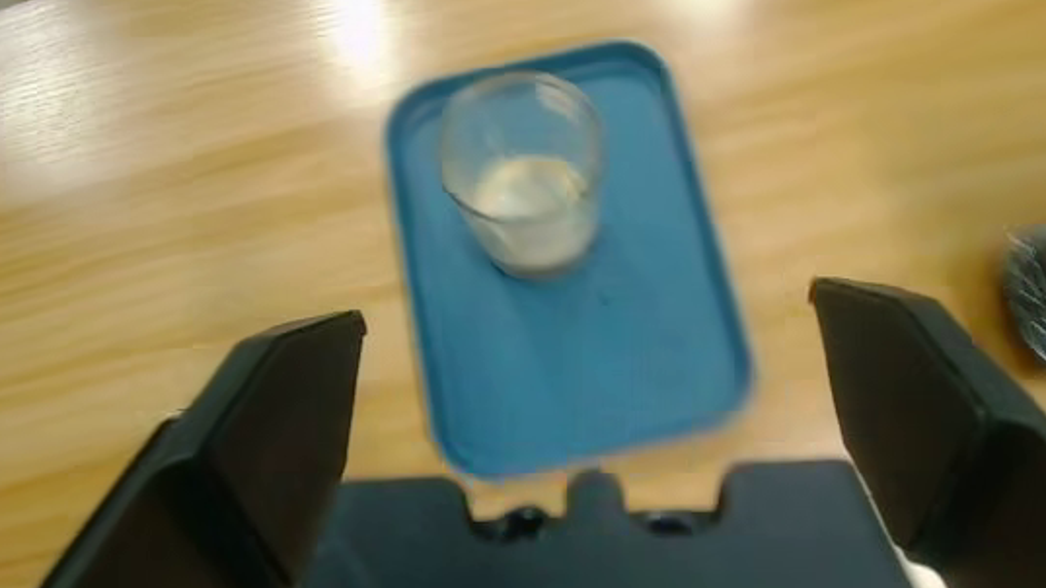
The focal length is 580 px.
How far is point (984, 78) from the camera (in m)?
0.33
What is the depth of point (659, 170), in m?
0.33
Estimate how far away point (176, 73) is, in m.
0.36
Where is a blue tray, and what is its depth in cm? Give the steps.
Pixel: (602, 357)
Edges: (412, 293), (710, 223)
Span in the image = √((710 − 412)² + (293 − 223)²) = 306 px
Actual span ≈ 17.0 cm
Distance = focal length × actual span ÷ span in the image = 580 × 17.0 ÷ 306 = 32.2 cm
